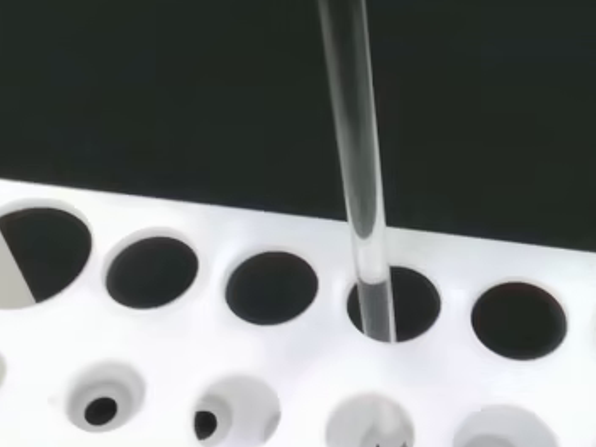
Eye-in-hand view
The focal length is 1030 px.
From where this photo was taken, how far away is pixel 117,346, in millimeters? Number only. 233
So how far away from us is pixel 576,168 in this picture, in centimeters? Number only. 36.6
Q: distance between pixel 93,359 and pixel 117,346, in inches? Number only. 0.2
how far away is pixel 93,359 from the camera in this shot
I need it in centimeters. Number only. 23.2
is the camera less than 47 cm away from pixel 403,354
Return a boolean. true
